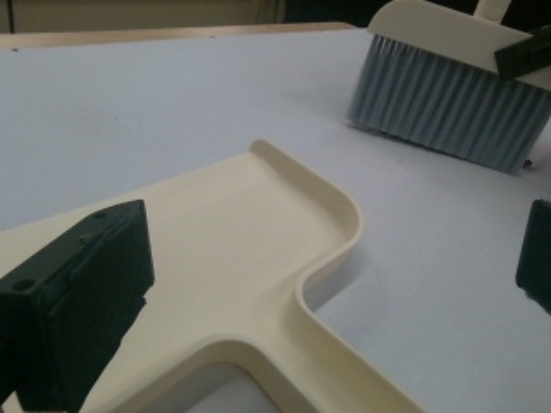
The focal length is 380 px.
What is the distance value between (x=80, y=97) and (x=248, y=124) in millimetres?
122

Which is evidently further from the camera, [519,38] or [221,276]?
[519,38]

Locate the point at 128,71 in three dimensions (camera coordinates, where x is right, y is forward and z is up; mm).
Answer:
(-125, 325, 116)

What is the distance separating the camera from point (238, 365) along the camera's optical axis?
0.136m

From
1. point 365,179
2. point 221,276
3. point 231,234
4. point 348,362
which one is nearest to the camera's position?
point 348,362

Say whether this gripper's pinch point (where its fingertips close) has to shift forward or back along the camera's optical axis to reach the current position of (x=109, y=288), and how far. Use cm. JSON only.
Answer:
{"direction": "back", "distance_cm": 3.9}

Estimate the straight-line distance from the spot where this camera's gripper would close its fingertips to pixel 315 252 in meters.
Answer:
0.078

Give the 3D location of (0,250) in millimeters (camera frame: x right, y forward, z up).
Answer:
(-113, 159, -18)

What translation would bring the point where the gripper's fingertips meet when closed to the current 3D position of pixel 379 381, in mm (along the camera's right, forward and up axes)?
(22, 19, -55)

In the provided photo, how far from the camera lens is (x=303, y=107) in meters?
0.329

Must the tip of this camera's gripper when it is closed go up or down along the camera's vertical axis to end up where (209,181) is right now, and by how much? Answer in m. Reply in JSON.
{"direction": "up", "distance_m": 0.022}

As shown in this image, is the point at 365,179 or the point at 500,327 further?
the point at 365,179

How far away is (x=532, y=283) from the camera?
84 mm

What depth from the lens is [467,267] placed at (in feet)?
0.653

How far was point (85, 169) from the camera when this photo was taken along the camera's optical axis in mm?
211

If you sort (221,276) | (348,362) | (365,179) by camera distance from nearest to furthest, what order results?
(348,362)
(221,276)
(365,179)

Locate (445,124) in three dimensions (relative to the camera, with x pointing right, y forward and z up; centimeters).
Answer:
(13.6, 29.3, 6.6)

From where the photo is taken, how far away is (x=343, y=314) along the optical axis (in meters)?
0.163

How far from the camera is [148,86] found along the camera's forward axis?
0.308m

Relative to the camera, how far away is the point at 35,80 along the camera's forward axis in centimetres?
28.5

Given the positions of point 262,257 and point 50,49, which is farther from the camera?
point 50,49

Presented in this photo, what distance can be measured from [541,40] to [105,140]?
0.298 m

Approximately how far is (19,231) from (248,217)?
10.3 centimetres

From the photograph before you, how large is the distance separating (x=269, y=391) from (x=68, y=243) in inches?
3.56

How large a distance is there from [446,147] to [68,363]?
304mm

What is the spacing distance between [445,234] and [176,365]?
0.550ft

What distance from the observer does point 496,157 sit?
29.3cm
